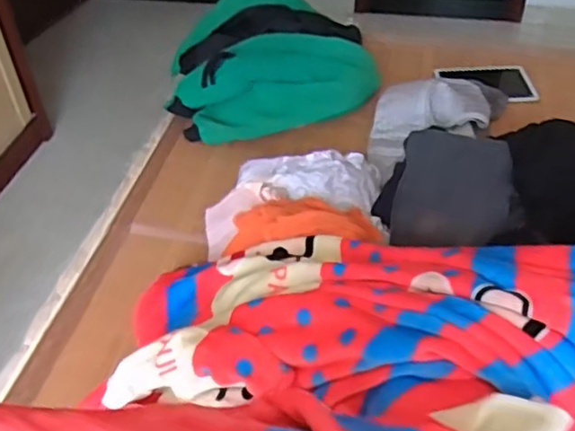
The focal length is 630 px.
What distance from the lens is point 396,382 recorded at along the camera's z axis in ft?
2.28

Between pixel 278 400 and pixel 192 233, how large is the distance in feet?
2.23

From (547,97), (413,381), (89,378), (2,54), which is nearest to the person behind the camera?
(413,381)

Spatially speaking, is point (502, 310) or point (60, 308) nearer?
point (502, 310)

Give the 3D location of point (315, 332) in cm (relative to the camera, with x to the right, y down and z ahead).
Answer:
(3.4, 14.0, 75.0)

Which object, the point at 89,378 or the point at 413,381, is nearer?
the point at 413,381

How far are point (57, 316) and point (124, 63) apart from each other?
139.1 cm

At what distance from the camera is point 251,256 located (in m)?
1.04

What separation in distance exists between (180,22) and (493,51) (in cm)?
112.0

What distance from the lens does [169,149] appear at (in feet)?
4.81

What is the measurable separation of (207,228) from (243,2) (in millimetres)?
741

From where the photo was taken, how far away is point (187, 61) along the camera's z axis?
1.69 meters

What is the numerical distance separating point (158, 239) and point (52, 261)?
0.72 metres

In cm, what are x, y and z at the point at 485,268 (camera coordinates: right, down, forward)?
(24.0, 6.4, 75.8)

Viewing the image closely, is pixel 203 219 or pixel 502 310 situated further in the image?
pixel 203 219

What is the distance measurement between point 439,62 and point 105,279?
1029 millimetres

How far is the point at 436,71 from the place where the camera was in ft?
5.33

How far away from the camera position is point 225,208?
122.9 centimetres

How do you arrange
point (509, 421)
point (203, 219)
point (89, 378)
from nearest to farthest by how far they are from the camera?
point (509, 421), point (89, 378), point (203, 219)

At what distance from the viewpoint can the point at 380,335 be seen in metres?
0.71

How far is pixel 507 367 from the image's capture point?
26.27 inches

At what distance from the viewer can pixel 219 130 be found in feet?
4.68

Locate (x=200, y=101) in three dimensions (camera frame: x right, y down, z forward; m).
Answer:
(-0.198, -0.262, 1.445)
